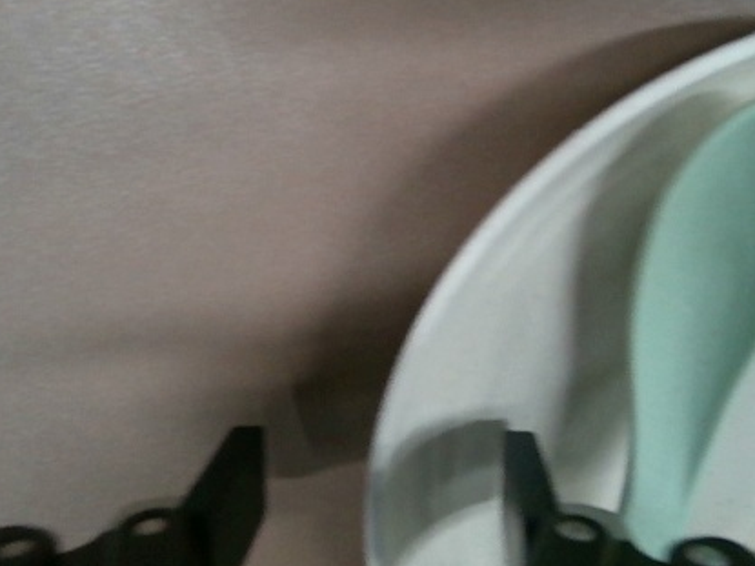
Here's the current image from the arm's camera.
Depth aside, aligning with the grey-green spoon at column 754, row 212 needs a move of 7cm right and 7cm up.
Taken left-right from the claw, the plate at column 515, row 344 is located 3cm right.
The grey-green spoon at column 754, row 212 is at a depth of 13cm.
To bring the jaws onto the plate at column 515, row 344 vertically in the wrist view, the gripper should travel 4cm up.
